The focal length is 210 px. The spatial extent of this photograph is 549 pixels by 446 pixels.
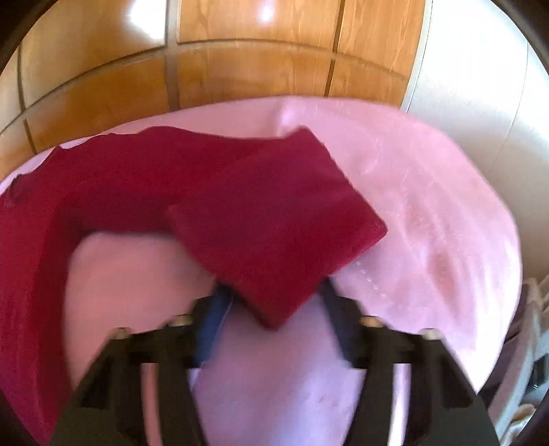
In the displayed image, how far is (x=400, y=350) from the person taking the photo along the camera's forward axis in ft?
0.207

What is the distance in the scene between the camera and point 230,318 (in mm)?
119

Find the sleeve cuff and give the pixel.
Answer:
(275, 223)

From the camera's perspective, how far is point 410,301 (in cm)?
13.3

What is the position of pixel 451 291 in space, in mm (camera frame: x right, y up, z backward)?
(164, -56, -139)

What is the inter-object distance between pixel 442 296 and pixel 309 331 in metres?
0.128

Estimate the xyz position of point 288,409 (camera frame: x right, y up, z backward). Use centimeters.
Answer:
(0.8, -9.7, -8.5)

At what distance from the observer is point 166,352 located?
0.059 meters

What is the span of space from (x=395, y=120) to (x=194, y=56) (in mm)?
486

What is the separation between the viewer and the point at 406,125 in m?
0.405

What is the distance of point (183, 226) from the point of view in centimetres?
13.0

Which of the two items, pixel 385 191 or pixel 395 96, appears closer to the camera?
pixel 385 191

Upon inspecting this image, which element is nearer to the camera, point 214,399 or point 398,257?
point 214,399

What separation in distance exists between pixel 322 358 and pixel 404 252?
11.7 cm

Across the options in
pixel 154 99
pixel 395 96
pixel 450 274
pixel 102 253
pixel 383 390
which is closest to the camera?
pixel 383 390

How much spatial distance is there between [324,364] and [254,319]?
0.051 meters

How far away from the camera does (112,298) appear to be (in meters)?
0.104

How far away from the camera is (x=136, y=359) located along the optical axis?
0.060 m
